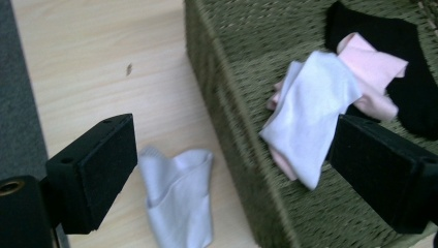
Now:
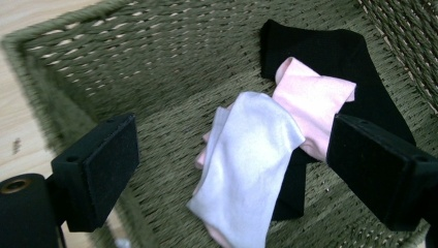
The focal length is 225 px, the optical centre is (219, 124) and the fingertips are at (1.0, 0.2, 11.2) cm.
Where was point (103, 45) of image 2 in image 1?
out of view
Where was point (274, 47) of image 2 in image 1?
[339, 24]
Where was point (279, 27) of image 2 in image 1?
[344, 9]
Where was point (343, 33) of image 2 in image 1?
[398, 22]
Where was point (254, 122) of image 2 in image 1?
[322, 74]
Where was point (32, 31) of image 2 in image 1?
out of view
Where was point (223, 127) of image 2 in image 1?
[297, 75]
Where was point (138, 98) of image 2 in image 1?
[225, 48]
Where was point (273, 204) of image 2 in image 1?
[329, 142]
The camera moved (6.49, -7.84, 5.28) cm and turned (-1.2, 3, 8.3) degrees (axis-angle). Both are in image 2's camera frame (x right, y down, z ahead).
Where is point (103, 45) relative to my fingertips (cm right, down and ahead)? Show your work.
Match in image 1: out of view, so can't triangulate
Depth ≈ 16.7 cm
Right of the camera = (x - centre x) × depth / focal length = (103 - 219) × 16.7 / 225 = -8.6 cm
Down from the camera = (y - centre y) × depth / focal length = (45 - 124) × 16.7 / 225 = -5.9 cm
From the fingertips = (right, down, depth) - fingertips = (-8.6, -5.9, 16.7) - (1.0, 0.2, 11.2) = (-9.6, -6.1, 5.5) cm
Between the fingers? no
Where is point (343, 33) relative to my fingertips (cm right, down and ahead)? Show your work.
Match in image 1: (398, 22)
Lens distortion: small
Without the rotation = (398, 22) rotated by (1.2, -3, -8.3) degrees = (365, -3)
Disparity in y = -3 - 33 = -36 px
Pixels from centre = -3 - 124 = -127 px
Depth = (focal length × move down - pixels from centre × move ahead) / disparity = (225 × (-7.84) - (-127) × 5.28) / (-36) = (-1764 - (-670.56)) / (-36) = -1093.44 / (-36) = 30.4 cm
Right of the camera ≈ 17.0 cm
Down from the camera ≈ -12.3 cm
From the fingertips = (right, down, depth) - fingertips = (17.0, -12.3, 30.4) - (1.0, 0.2, 11.2) = (16.0, -12.5, 19.2) cm
Between the fingers? no
